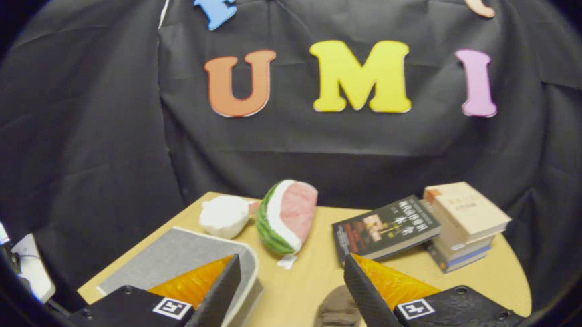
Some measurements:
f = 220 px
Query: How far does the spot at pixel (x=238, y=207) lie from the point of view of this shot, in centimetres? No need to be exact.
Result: 61 cm.
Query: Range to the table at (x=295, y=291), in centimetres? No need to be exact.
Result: 39 cm.
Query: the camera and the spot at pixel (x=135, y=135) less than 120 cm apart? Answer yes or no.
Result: Yes.
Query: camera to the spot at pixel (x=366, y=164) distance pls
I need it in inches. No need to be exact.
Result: 30 in.
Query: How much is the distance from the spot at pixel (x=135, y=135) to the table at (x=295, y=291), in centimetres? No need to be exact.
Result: 100 cm.
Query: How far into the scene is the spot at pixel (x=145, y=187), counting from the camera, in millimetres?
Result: 902 mm.
